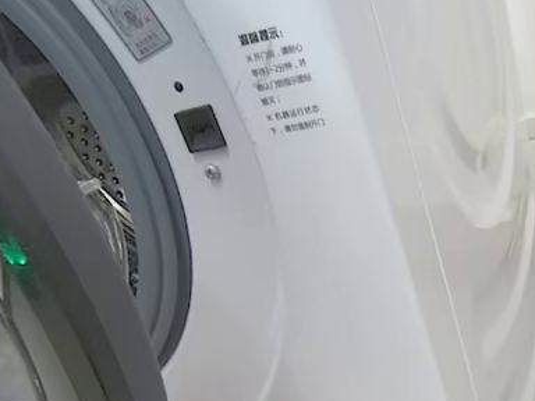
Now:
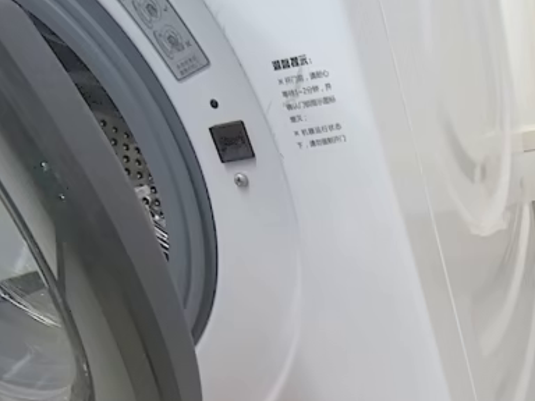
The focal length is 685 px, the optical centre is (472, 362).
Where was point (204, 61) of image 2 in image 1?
[165, 39]
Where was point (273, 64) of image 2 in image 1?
[240, 39]
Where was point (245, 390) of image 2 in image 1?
out of view
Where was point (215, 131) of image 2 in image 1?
[181, 118]
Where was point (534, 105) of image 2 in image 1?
out of view
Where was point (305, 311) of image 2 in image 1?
[287, 315]
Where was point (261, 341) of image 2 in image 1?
[242, 348]
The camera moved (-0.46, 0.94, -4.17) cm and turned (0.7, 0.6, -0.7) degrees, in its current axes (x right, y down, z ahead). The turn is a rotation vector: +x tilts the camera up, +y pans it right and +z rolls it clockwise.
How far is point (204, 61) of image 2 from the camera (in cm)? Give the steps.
Same point in image 1: (165, 39)
Lens distortion: small
Without the rotation = (165, 39) rotated by (-0.7, -0.6, 0.7) degrees = (162, 44)
Shift in x = 162 − 204 = -42 px
Pixels from centre = 162 − 472 = -310 px
Depth = (focal length × move right − pixels from centre × move ahead) ÷ shift = (685 × (-0.46) − (-310) × (-4.17)) ÷ (-42) = (-315.1 − 1292.7) ÷ (-42) = -1607.8 ÷ (-42) = 38.3 cm
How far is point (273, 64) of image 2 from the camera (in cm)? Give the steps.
Same point in image 1: (240, 39)
Lens distortion: small
Without the rotation = (240, 39) rotated by (-0.7, -0.6, 0.7) degrees = (237, 45)
Shift in x = 237 − 273 = -36 px
Pixels from centre = 237 − 472 = -235 px
Depth = (focal length × move right − pixels from centre × move ahead) ÷ shift = (685 × (-0.46) − (-235) × (-4.17)) ÷ (-36) = (-315.1 − 979.95) ÷ (-36) = -1295.05 ÷ (-36) = 36.0 cm
